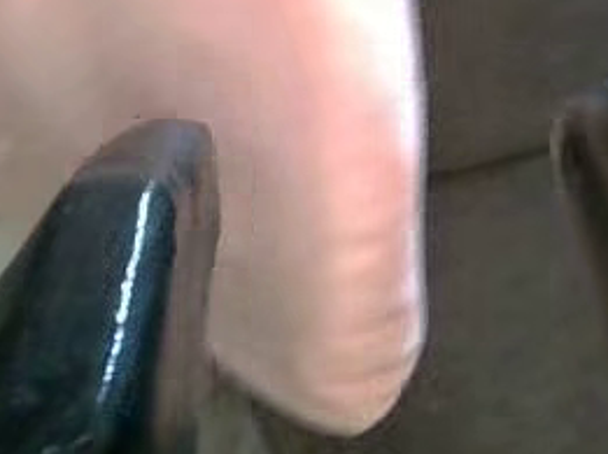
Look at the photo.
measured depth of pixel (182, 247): 7.4 cm
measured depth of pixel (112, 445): 5.9 cm
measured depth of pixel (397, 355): 19.7 cm
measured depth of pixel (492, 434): 40.7 cm
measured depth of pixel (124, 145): 8.6 cm
